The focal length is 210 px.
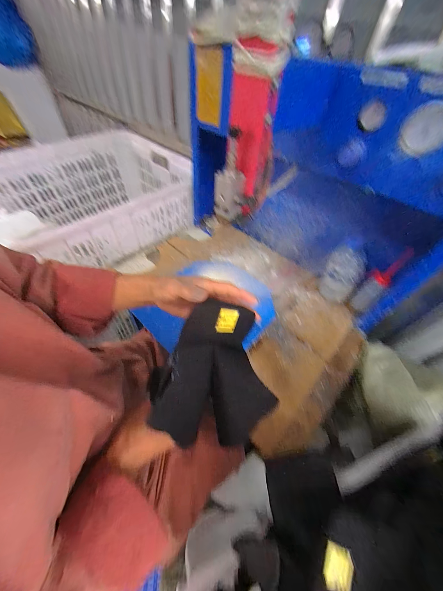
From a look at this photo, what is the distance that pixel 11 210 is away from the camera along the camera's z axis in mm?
798

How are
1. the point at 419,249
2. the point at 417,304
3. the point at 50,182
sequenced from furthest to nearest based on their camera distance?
the point at 50,182 > the point at 417,304 > the point at 419,249

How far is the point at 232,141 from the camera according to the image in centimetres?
30.9

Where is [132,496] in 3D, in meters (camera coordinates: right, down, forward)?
(-0.104, 0.236, 0.247)

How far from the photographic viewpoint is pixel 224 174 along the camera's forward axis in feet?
1.077

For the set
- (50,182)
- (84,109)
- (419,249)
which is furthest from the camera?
(84,109)

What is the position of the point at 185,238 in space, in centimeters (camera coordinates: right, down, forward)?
(-12.7, -20.0, 73.7)

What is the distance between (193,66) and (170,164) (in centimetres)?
33.1

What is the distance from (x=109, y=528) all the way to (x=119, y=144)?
1.227 m

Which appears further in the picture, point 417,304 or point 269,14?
point 417,304

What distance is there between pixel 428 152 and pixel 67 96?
179.4cm

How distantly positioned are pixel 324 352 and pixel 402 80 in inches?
19.67

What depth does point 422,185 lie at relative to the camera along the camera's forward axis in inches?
14.72

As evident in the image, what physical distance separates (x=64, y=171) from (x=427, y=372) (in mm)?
1469

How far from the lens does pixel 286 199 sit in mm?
579

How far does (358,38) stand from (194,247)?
60.1cm

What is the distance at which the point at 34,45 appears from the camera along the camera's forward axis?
1.139 m

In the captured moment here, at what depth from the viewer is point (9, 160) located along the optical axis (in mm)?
746

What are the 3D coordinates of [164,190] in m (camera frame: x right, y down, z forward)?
(-0.193, -0.357, 0.714)

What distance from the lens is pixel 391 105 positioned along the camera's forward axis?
1.121 ft

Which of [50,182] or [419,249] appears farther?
[50,182]

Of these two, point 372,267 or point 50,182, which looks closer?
point 372,267

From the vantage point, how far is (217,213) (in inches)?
14.65
